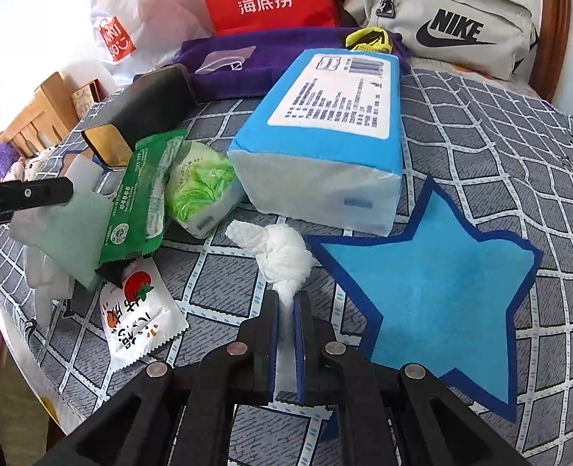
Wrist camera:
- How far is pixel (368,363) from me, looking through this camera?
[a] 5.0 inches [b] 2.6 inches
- b
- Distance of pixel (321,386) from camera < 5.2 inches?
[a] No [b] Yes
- b
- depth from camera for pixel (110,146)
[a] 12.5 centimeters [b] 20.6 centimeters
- b
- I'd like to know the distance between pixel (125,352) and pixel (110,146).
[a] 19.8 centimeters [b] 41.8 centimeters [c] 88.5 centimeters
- a
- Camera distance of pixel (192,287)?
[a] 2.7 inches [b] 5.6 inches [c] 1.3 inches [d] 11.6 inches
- b
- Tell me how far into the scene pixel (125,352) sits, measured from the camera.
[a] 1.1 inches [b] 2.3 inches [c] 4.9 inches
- c
